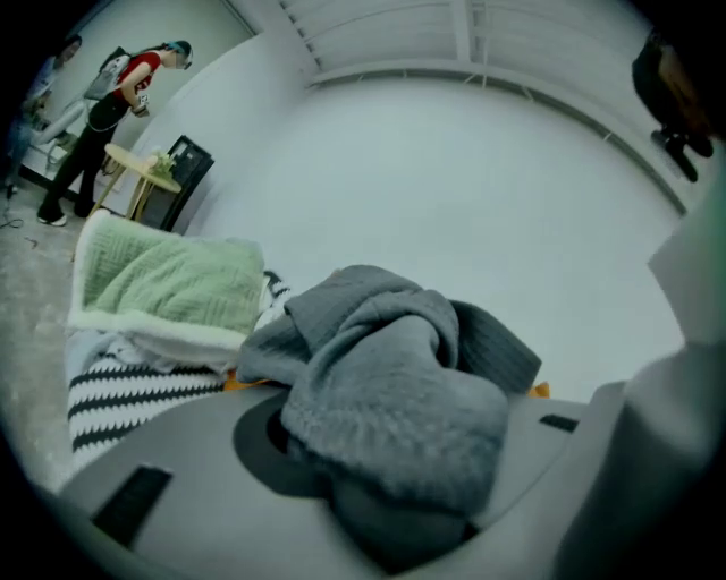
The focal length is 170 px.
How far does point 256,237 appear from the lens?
2.407 feet

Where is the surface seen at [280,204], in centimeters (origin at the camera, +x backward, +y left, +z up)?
(-75.4, 41.2, 42.7)

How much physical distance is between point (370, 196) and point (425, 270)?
1.235ft

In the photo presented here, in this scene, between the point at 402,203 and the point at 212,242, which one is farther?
the point at 402,203

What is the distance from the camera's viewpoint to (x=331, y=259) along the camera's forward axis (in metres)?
0.597

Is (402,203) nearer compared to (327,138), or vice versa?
(402,203)

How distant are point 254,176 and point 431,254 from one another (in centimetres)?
121.7

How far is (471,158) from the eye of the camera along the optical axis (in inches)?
22.38

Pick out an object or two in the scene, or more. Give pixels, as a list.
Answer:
- cloth (390,397)

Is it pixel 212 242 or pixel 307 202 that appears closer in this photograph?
pixel 212 242

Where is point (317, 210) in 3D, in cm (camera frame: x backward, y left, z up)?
(-68.3, 19.9, 34.3)

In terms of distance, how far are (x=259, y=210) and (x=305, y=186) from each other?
28.9cm

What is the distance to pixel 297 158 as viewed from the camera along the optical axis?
0.847 metres

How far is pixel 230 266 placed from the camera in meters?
0.331

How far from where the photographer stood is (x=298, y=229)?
0.675m

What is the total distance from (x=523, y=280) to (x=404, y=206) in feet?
1.558

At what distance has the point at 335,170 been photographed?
73.1 cm

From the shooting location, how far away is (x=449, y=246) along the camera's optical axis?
509 mm
